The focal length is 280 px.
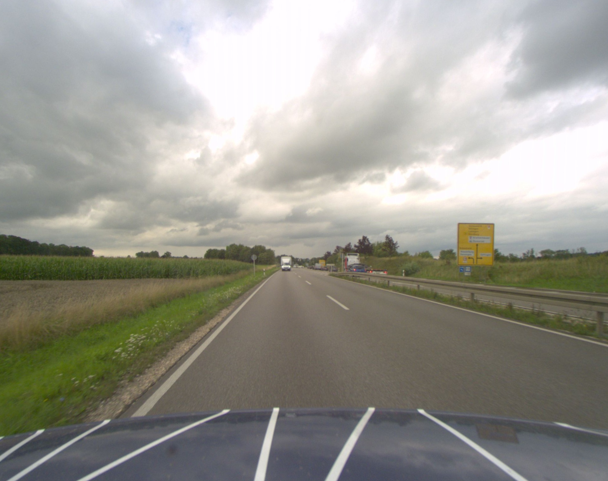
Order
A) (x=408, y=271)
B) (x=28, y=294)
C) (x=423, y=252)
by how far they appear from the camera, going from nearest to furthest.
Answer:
(x=28, y=294), (x=408, y=271), (x=423, y=252)

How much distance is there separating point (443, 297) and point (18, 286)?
24891 millimetres

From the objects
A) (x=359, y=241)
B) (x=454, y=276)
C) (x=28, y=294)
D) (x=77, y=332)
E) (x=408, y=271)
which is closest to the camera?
(x=77, y=332)

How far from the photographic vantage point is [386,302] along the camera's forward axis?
1193 cm

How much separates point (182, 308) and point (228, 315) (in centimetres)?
358

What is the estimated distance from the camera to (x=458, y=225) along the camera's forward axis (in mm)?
30288

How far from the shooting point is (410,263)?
1738 inches

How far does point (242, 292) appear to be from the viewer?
613 inches

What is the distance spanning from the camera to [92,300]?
33.9 ft

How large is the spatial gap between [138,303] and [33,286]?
42.3ft

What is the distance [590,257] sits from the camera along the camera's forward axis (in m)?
26.6

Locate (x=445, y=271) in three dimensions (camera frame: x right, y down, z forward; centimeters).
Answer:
(1787, 414, 3792)

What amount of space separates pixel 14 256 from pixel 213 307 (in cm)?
3283

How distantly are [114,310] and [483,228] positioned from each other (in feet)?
107

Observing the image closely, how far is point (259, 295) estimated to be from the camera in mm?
14472

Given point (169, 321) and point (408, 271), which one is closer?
point (169, 321)

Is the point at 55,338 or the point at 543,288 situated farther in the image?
the point at 543,288

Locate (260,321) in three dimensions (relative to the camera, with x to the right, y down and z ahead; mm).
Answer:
(-1285, 2370, 7937)

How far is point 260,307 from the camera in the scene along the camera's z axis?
414 inches

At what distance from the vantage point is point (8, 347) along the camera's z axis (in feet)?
16.1

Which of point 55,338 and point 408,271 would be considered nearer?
point 55,338

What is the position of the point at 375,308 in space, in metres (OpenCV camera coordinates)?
(2.54, 2.46, 10.29)

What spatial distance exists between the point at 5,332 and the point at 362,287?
1760cm
